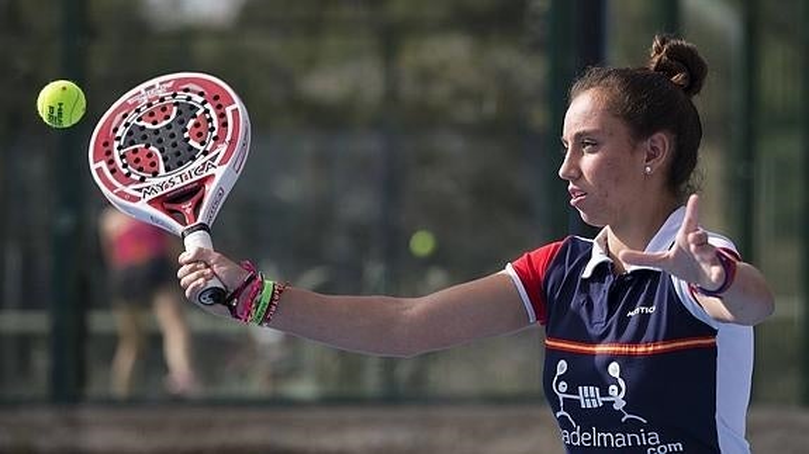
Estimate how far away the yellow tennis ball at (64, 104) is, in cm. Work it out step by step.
Opposite edges: (36, 104), (86, 104)
Real span: about 10.3 cm
Apparent span = 86 - 36 = 50 px
Focal length: about 3690 px
Distance from the camera = focal length * real span / apparent span = 3690 * 10.3 / 50 = 760.1 cm
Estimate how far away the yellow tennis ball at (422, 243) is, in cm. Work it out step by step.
Opposite edges: (408, 243), (437, 243)
Real span: about 12.8 cm
Apparent span = 437 - 408 = 29 px
Distance from the camera = focal length * real span / apparent span = 3690 * 12.8 / 29 = 1628.7 cm
